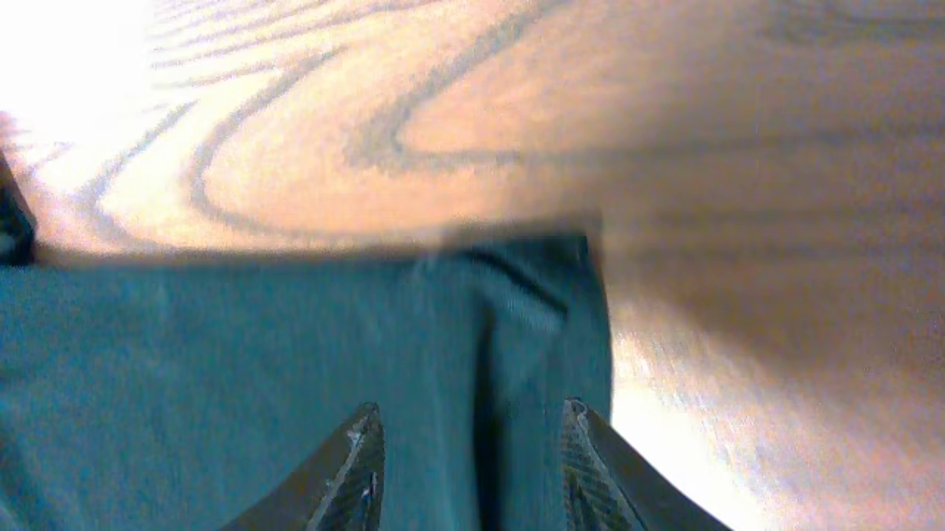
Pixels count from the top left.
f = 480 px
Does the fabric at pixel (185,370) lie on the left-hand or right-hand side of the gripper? left
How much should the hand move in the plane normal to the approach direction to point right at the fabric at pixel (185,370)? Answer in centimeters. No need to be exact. left: 13 cm, down: 7 cm
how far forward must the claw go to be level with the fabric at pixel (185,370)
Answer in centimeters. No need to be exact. around 11 cm
